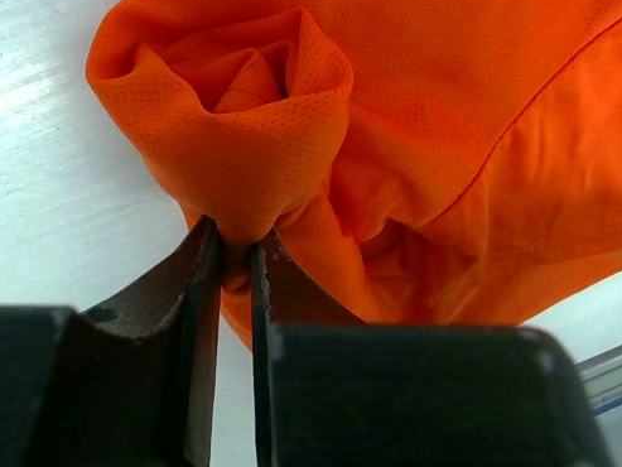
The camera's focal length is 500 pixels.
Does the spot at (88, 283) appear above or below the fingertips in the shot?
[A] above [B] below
B
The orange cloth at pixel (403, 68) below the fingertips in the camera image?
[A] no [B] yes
A
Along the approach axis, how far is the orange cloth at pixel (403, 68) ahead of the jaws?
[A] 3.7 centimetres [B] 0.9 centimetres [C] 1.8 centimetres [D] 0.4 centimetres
A
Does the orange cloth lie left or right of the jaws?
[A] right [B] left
A
